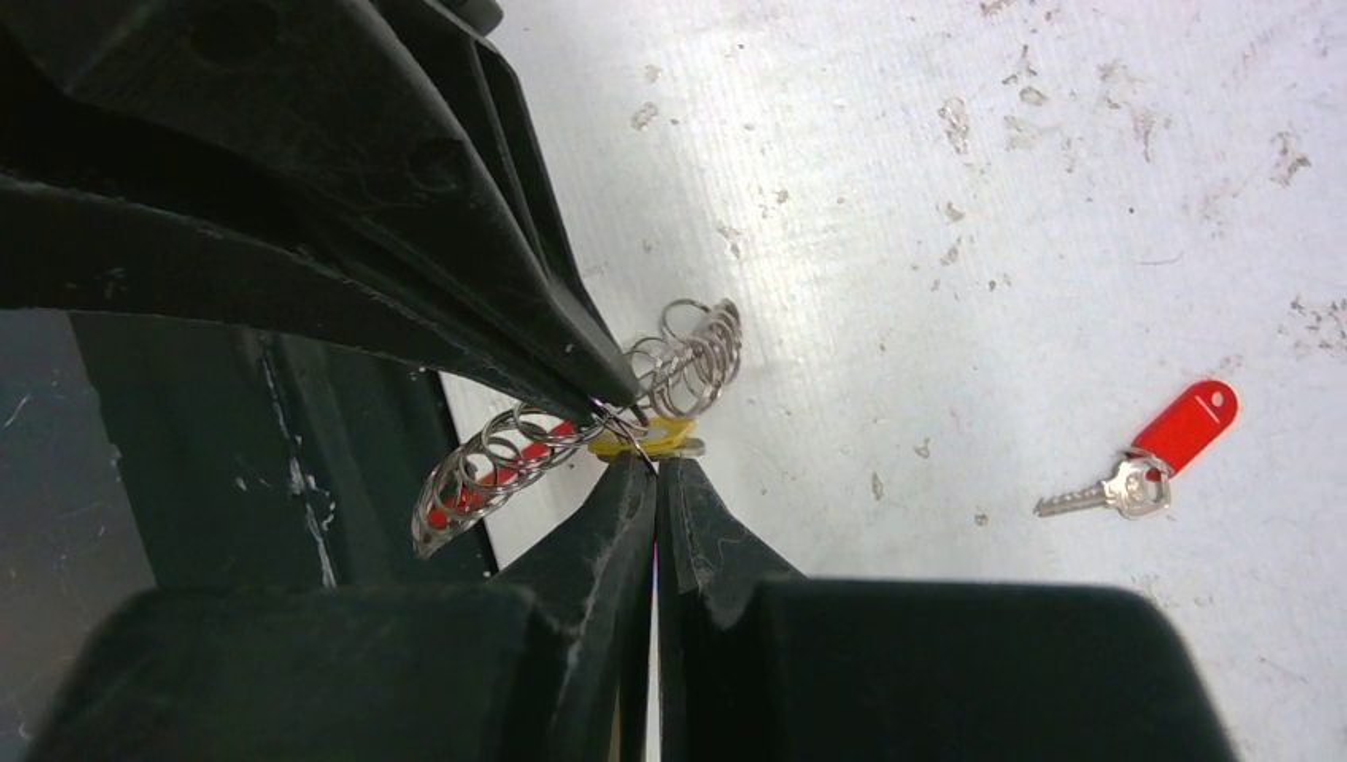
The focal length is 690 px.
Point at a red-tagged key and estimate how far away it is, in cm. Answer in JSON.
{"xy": [1195, 419], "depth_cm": 27.3}
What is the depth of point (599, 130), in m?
0.273
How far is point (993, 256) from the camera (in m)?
0.274
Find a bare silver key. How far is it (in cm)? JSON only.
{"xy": [1130, 492], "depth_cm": 27.6}
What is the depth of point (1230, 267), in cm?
27.3
